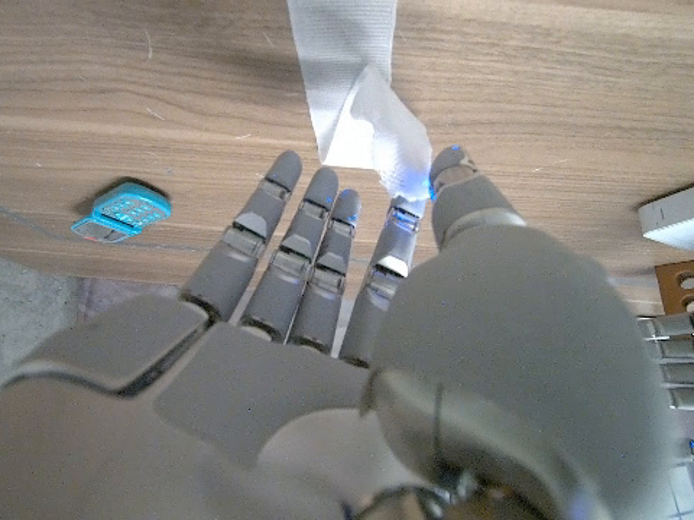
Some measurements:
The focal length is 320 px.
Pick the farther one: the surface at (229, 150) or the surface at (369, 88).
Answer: The surface at (229, 150)
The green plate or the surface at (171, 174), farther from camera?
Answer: Not in view
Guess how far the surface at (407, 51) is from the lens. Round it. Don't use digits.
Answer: Eighteen centimetres
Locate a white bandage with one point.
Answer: (356, 87)
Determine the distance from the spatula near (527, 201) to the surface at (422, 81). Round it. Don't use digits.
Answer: Not in this picture
